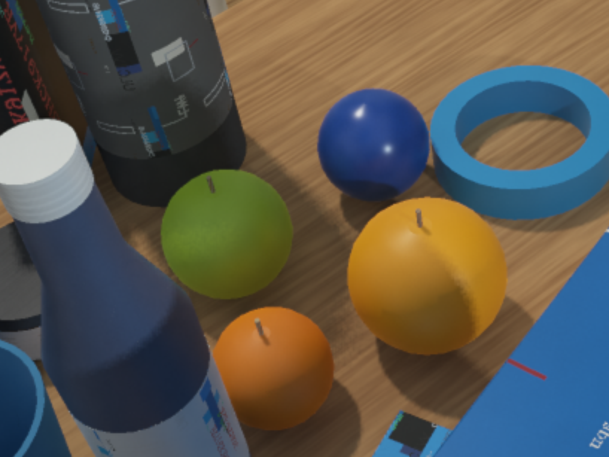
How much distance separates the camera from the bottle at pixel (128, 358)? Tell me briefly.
Roughly 38.3 cm from the viewpoint.

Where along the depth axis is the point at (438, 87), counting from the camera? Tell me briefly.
Around 69.0 cm.

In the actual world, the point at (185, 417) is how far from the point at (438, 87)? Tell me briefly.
Just about 34.6 cm.

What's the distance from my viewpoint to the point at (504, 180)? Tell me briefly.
Somewhere near 59.0 cm.

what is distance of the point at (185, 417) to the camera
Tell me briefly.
The camera is 41.2 cm from the point at (185, 417).

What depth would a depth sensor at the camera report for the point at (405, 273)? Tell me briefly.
50.1 cm, roughly.

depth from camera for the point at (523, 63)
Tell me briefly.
The camera is 69.1 cm from the point at (523, 63).

